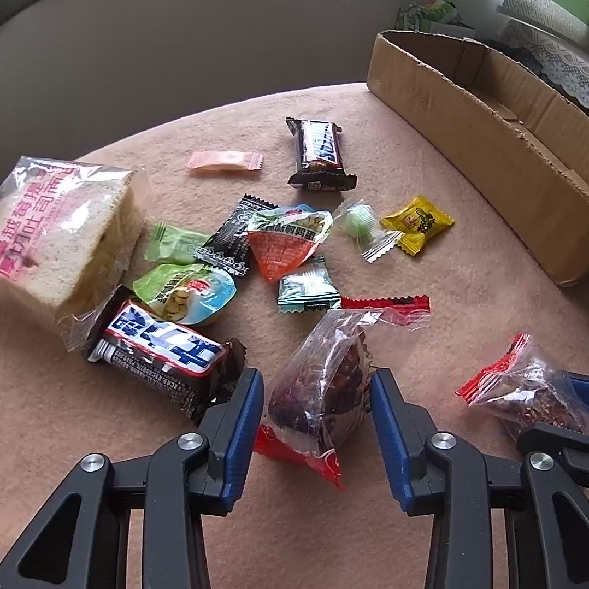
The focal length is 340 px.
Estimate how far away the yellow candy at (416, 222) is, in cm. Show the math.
True size ≈ 2.3 cm
Edges: (404, 207), (430, 238)
Apparent size = √((430 − 404)² + (238 − 207)²) = 40 px
Distance = focal length × true size ÷ apparent size = 340 × 2.3 ÷ 40 = 19.5 cm
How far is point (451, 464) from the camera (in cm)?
6.7
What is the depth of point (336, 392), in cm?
10.4
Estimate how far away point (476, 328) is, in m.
0.159
